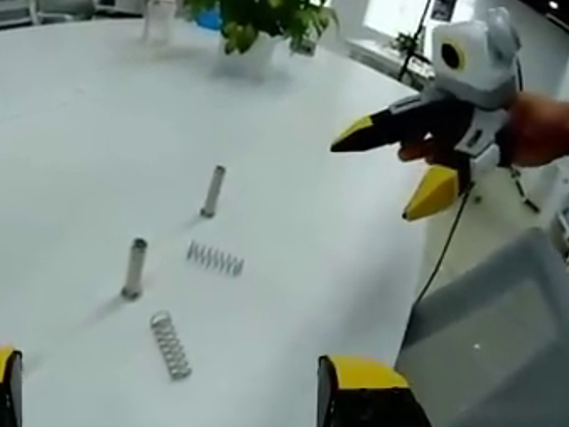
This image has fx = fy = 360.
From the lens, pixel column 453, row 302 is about 35 cm away.
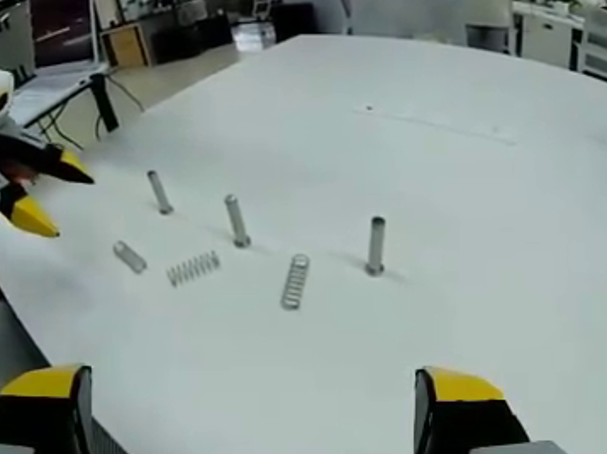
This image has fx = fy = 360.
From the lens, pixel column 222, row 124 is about 61 cm away.
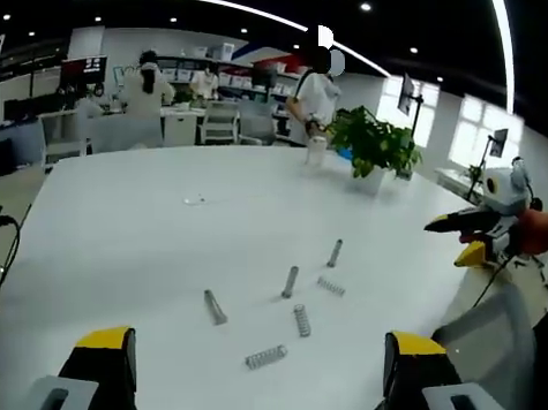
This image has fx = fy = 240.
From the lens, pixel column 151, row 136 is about 124 cm away.
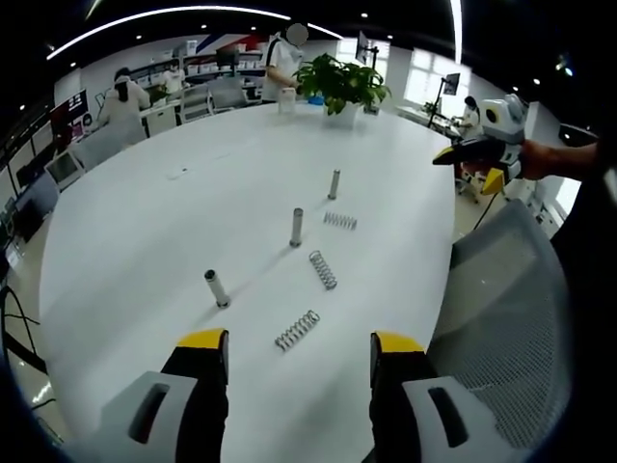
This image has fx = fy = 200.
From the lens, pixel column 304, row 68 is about 60 cm away.
